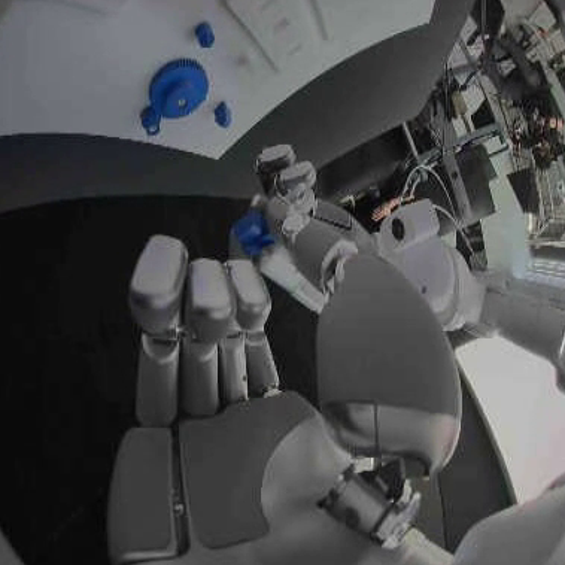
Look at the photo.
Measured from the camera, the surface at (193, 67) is 13 cm away.
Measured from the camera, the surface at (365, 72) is 25 cm away.
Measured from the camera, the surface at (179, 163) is 29 cm away.
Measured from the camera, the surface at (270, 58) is 17 cm away.
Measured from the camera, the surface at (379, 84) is 28 cm away.
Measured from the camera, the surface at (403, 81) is 28 cm away.
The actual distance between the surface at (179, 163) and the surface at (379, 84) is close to 38 cm.
